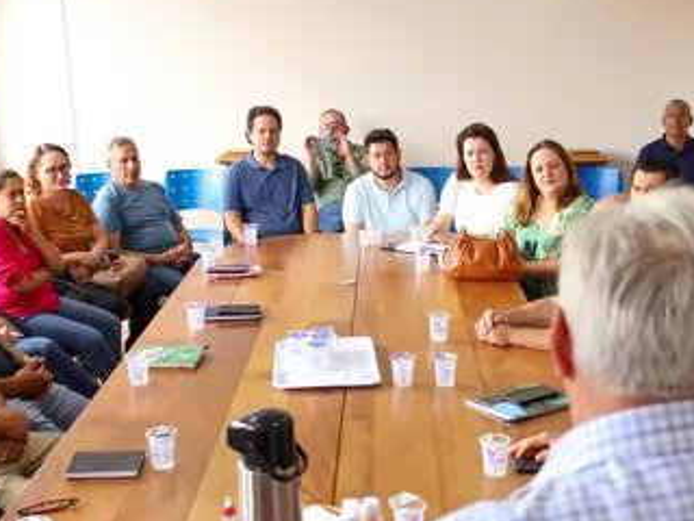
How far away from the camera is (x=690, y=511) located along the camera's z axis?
93cm

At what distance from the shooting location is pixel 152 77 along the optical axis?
6.69 metres

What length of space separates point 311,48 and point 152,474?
16.0ft

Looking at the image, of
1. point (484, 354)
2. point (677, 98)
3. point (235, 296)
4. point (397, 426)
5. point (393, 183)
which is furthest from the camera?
point (677, 98)

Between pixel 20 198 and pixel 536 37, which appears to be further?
pixel 536 37

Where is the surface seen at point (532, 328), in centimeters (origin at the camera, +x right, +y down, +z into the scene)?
(56, 20, 295)

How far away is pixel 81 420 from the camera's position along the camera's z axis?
2.43 metres

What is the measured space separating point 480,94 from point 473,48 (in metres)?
0.31

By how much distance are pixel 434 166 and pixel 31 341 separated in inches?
140

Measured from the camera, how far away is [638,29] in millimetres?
6627

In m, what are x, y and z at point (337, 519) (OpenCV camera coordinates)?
(-0.02, 0.48, 1.85)

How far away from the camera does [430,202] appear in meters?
4.94

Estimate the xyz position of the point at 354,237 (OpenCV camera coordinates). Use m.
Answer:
(0.04, -0.10, 4.55)

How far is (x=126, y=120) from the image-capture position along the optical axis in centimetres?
676

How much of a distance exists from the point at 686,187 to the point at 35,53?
6188 millimetres

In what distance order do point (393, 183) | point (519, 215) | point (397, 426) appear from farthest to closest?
point (393, 183) > point (519, 215) > point (397, 426)

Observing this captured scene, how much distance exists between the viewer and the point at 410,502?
1882 mm

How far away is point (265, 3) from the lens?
260 inches

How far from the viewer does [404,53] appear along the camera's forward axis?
263 inches

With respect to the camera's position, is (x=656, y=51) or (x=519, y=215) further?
(x=656, y=51)

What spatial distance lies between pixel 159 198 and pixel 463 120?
2.45 m

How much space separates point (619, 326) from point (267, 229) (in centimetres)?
429
